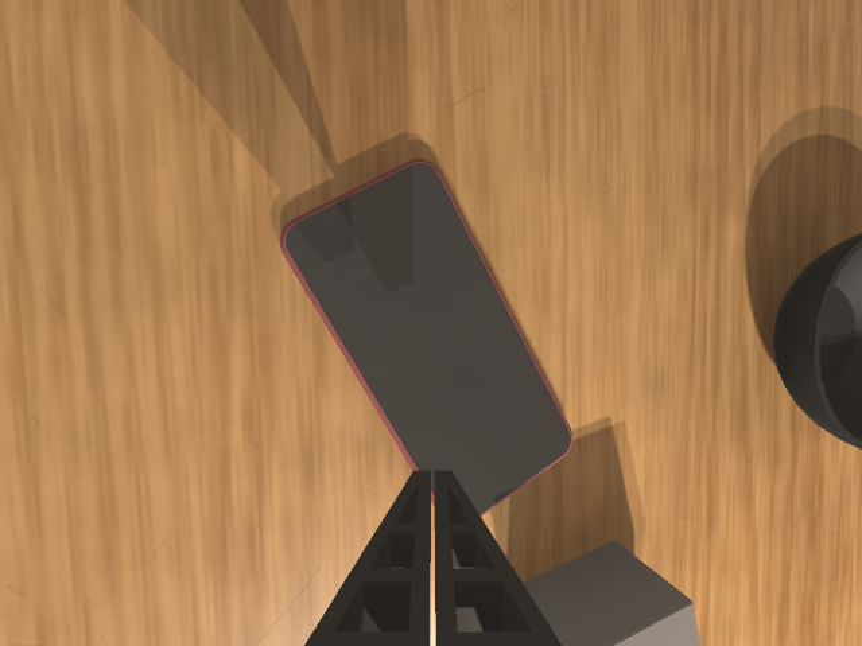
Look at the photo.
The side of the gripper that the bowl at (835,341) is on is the right.
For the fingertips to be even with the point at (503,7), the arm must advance 9.7 centimeters.
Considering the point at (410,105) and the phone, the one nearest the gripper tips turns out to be the phone.
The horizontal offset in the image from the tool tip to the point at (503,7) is 2.9 centimeters to the right.
